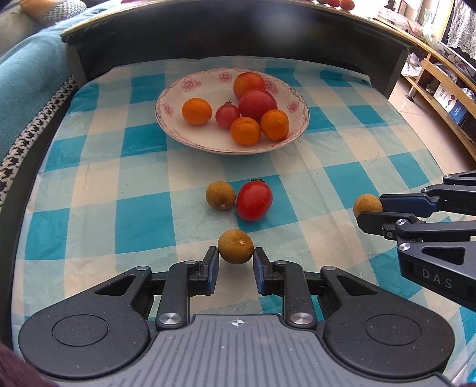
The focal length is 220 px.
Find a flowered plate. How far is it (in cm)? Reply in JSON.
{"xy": [212, 85], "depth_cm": 29.3}
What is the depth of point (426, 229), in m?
0.10
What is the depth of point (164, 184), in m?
0.22
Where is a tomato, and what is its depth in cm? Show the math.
Pixel: (255, 195)
Opposite edges: (239, 215), (268, 186)
Apparent span = sqrt((268 - 239)**2 + (215 - 186)**2) = 41 px
True span ~ 3.6 cm
Depth = focal length * true span / apparent span = 220 * 3.6 / 41 = 19.3 cm
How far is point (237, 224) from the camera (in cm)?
19.8
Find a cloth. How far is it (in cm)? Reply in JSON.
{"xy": [118, 198], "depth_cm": 20.1}
